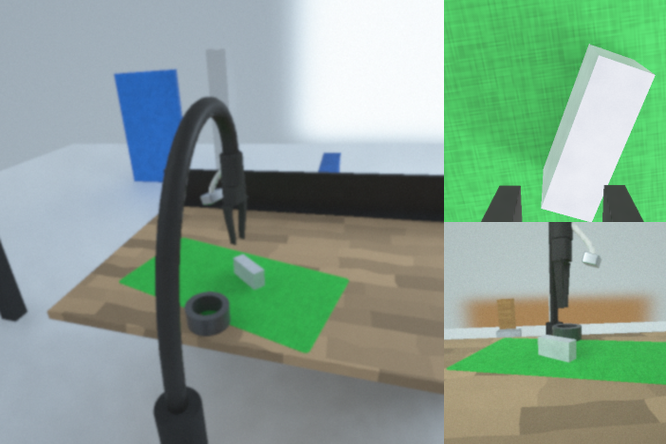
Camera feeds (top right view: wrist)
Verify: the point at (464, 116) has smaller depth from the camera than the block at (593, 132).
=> no
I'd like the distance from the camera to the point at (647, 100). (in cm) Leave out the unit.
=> 24.3
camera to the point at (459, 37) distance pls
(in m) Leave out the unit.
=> 0.227
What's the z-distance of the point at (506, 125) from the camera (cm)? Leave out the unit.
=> 24.8
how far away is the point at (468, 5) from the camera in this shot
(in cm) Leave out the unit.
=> 22.0
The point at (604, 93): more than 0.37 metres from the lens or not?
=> no
